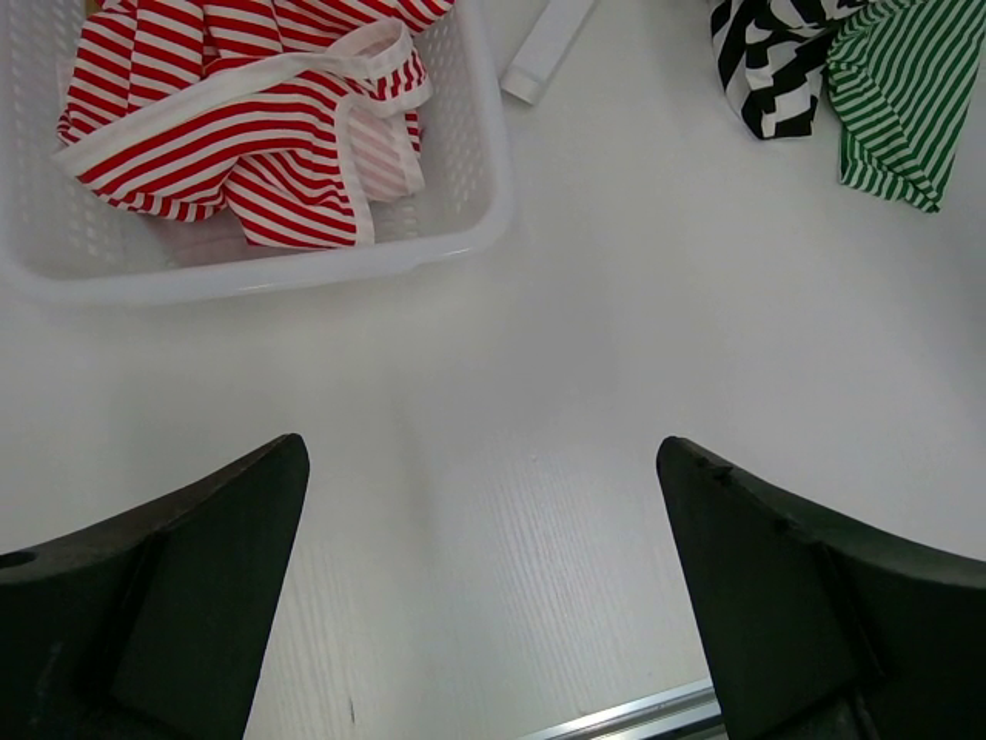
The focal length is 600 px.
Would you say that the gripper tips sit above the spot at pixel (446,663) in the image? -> yes
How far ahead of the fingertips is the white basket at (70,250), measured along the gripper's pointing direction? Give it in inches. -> 7.0
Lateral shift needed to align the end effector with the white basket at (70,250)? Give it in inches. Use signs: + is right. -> -9.1
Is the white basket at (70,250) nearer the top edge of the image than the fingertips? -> yes
